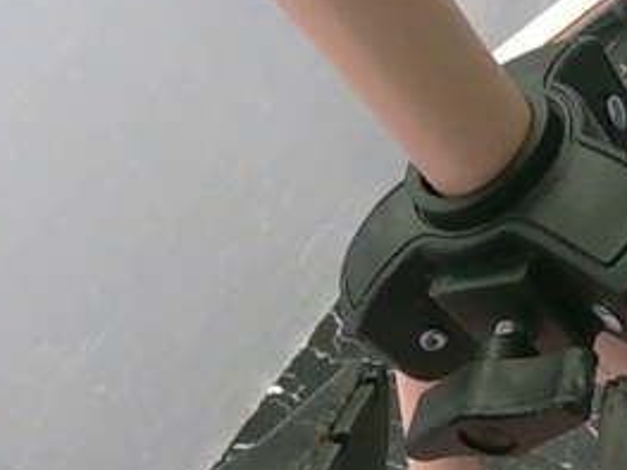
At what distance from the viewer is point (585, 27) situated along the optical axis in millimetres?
696

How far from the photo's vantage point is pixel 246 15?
0.638 m

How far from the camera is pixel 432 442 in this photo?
0.151 metres

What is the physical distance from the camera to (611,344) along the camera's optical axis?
0.151 m

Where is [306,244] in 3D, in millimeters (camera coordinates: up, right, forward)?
(-6, -1, 676)

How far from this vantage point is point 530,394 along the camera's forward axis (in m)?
0.137

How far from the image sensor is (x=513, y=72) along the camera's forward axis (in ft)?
0.500

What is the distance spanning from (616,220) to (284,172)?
535 mm

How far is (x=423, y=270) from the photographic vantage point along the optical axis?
153 mm

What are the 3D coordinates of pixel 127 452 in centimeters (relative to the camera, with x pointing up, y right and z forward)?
(-12.9, -10.6, 63.6)

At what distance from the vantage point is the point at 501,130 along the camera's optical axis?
14.1cm

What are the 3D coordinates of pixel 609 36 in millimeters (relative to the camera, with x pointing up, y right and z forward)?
(136, 203, 687)

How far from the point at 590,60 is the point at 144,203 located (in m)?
0.479

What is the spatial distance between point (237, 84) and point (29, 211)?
0.140 meters

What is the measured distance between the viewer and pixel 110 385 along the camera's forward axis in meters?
0.625

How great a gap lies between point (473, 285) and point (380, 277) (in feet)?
0.056
